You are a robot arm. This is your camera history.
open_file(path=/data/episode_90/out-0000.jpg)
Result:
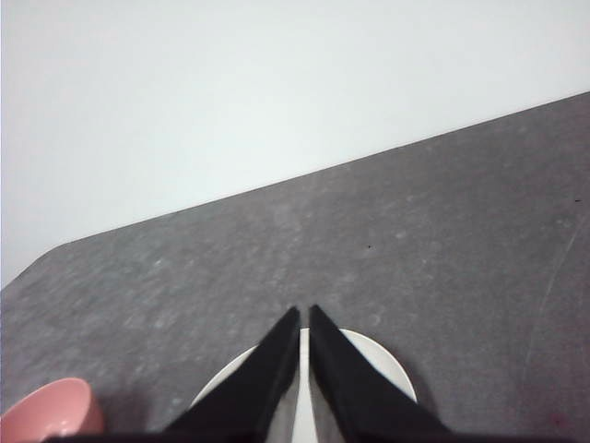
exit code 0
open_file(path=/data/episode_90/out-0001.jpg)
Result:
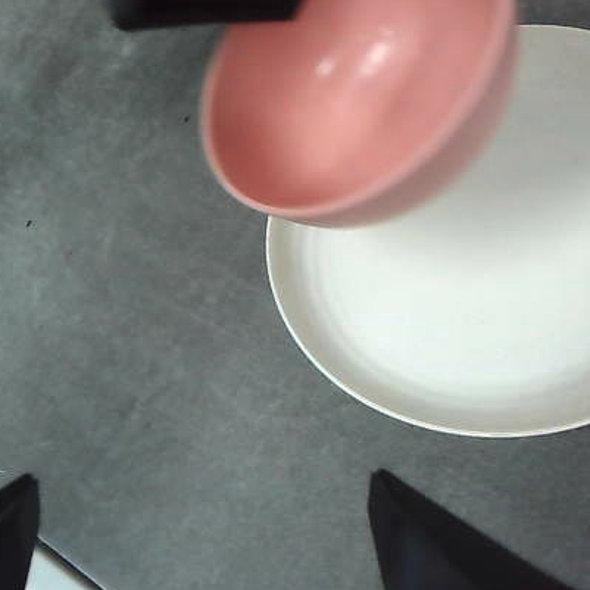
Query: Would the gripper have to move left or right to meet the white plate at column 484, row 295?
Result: right
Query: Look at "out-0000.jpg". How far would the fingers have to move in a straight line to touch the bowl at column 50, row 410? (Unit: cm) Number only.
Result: 41.7
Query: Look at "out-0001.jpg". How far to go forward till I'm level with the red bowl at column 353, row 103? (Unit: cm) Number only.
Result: 20.3
